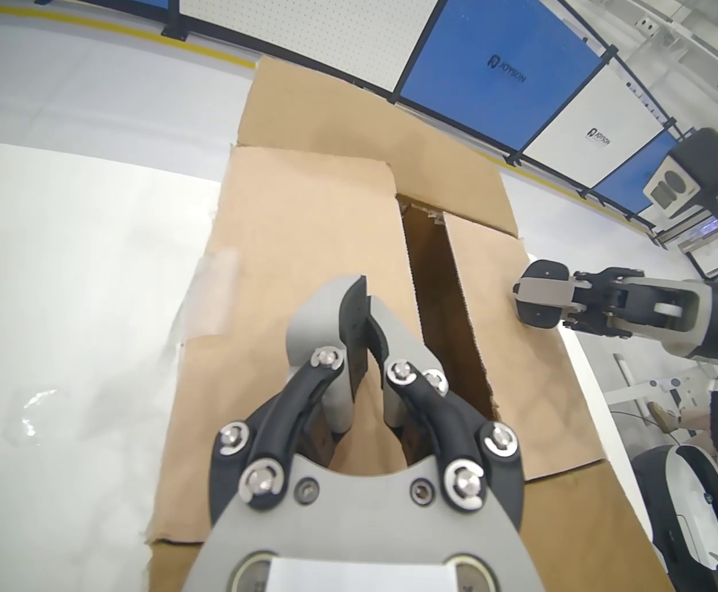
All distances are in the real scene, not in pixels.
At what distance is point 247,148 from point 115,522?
30.1 cm

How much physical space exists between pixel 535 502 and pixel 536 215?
2.896 m

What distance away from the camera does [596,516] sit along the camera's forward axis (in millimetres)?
165

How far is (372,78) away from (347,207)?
2462 millimetres

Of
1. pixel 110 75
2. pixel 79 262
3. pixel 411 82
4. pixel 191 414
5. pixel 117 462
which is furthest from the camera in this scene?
pixel 411 82

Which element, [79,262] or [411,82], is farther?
[411,82]

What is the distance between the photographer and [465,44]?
6.291ft

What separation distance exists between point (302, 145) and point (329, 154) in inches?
0.89

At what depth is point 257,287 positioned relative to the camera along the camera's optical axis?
0.154 meters

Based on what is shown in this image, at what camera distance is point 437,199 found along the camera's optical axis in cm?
26.9

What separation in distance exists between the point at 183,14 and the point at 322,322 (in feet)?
8.128

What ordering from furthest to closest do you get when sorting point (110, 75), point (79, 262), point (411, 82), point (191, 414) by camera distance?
point (411, 82) > point (110, 75) > point (79, 262) > point (191, 414)

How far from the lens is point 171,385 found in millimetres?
251

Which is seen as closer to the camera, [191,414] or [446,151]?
[191,414]

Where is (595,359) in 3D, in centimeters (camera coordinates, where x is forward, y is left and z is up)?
(181.3, -165.3, -44.5)

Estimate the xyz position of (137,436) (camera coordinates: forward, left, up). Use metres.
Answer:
(0.224, 0.188, -0.119)

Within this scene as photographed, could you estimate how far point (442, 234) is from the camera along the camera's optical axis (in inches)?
10.77

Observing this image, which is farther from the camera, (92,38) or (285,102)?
(92,38)

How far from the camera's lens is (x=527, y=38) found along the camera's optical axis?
6.193 ft

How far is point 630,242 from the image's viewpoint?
3.423 m

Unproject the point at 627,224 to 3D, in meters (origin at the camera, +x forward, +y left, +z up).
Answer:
(3.756, -3.959, 1.070)

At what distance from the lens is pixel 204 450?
11.0 cm

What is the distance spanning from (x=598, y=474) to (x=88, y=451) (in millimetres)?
397
